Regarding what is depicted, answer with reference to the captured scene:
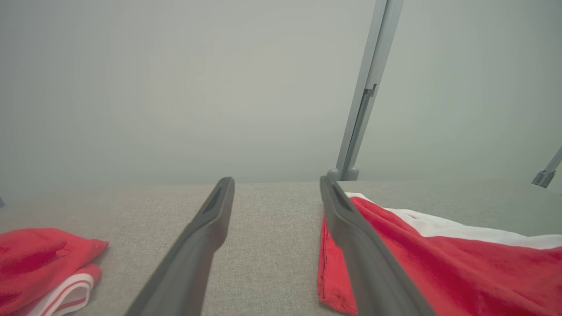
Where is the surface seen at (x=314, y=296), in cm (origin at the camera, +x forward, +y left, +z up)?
(18.7, -2.9, -11.3)

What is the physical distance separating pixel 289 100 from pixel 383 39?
286mm

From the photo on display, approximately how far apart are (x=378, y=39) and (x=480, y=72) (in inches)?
14.31

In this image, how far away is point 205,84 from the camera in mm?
500

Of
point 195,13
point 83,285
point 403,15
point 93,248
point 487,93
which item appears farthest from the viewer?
point 487,93

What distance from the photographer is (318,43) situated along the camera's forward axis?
507 millimetres

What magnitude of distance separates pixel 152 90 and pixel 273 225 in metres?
0.433

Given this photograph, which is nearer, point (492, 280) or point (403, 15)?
point (492, 280)

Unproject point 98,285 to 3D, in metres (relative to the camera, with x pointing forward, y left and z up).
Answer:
(0.181, 0.159, -0.102)

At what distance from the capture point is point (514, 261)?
0.659 feet

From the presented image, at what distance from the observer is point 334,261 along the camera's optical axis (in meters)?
0.206

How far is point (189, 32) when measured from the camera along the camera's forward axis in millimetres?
446

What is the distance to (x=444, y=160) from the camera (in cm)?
76.8

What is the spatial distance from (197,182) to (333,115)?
0.430 meters

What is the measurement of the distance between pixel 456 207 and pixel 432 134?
0.461m

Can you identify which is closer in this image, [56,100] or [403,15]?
[56,100]

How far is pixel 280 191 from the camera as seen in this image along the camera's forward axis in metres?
0.343

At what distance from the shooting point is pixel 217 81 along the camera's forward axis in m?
0.503

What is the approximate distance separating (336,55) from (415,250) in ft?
1.568

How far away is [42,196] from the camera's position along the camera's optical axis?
0.973 ft

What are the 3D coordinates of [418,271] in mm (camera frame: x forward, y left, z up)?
(204, -132, -100)

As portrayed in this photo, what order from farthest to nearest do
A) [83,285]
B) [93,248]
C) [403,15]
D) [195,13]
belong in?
1. [403,15]
2. [195,13]
3. [93,248]
4. [83,285]
